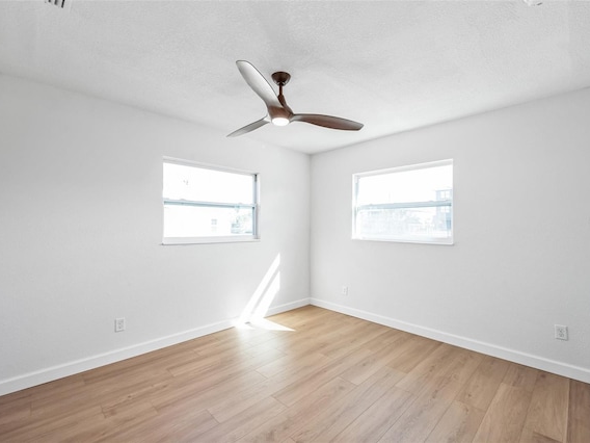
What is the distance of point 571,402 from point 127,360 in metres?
3.63

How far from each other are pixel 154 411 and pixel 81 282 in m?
1.30

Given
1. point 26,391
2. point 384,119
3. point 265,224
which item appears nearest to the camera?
point 26,391

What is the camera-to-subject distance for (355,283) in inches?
160

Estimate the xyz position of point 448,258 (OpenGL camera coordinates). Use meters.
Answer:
(1.68, -0.41, -3.21)

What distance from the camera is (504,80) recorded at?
2.31m

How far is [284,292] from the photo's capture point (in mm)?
4292

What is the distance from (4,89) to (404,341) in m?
4.24

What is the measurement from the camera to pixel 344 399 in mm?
2153

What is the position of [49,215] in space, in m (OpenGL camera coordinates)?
(-2.02, 0.05, -2.40)

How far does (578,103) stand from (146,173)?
3928mm

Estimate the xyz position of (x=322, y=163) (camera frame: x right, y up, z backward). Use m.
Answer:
(0.42, 0.89, -4.51)

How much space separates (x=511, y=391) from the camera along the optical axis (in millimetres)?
2259

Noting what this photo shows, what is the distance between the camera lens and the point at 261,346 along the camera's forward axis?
120 inches

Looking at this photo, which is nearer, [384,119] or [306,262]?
[384,119]

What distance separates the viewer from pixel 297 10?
158 cm

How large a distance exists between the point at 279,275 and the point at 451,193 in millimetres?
2431

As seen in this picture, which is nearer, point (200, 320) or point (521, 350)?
point (521, 350)

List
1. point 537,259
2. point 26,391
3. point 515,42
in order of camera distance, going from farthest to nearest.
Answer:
1. point 537,259
2. point 26,391
3. point 515,42

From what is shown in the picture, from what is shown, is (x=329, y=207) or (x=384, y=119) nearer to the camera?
(x=384, y=119)

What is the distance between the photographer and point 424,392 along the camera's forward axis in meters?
2.25

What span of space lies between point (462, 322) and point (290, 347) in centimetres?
183

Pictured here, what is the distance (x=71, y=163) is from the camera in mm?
2497
